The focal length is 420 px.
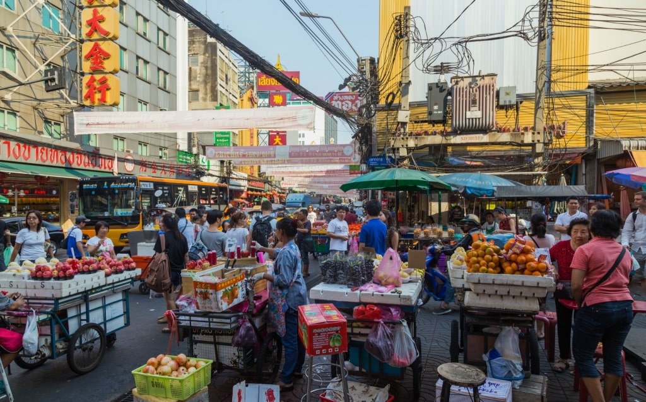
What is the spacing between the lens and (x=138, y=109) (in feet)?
88.2

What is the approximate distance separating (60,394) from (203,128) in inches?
290

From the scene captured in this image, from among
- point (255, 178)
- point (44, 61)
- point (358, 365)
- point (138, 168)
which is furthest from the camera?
point (255, 178)

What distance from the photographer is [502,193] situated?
9.66 meters

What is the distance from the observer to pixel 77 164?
2017 centimetres

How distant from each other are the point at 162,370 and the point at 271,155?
16.5 meters

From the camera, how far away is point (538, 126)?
13.2 meters

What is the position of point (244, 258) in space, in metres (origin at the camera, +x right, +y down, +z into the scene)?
(-1.06, 0.77, 5.62)

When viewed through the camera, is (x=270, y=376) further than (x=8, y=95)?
No

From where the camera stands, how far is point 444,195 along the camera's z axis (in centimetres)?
1723

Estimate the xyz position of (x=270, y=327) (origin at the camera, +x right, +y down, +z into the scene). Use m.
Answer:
(-0.56, 1.35, 4.44)

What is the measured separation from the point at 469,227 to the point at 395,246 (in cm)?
129

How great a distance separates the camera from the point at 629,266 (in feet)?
11.5

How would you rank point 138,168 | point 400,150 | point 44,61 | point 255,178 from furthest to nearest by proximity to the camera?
point 255,178 > point 138,168 > point 44,61 > point 400,150

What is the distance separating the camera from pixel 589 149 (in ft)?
49.3

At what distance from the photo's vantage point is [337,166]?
2428 centimetres

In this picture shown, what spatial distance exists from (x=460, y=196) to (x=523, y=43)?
6795 mm

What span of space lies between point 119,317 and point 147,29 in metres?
28.0

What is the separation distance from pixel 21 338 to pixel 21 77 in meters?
18.5

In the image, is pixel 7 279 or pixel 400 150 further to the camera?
pixel 400 150

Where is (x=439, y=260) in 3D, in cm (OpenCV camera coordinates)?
(213, 109, 762)

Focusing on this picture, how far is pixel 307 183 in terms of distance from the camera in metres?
32.8

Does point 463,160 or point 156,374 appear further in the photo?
point 463,160
